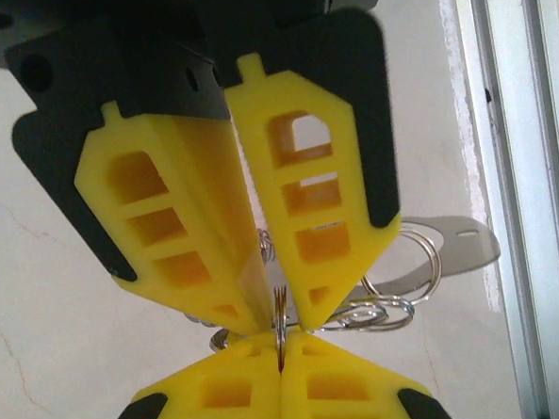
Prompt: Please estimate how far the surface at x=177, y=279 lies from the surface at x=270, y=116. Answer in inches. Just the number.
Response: 1.8

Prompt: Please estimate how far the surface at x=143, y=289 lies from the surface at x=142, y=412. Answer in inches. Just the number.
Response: 1.2

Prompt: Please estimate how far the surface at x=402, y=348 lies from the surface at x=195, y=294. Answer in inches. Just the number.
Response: 9.1

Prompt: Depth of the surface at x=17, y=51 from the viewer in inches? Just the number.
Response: 2.4

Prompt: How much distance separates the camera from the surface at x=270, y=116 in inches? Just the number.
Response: 2.4

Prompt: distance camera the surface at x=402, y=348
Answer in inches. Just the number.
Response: 10.6

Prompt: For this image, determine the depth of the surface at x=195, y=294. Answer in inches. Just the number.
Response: 3.3

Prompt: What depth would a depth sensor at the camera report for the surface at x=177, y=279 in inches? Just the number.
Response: 3.3

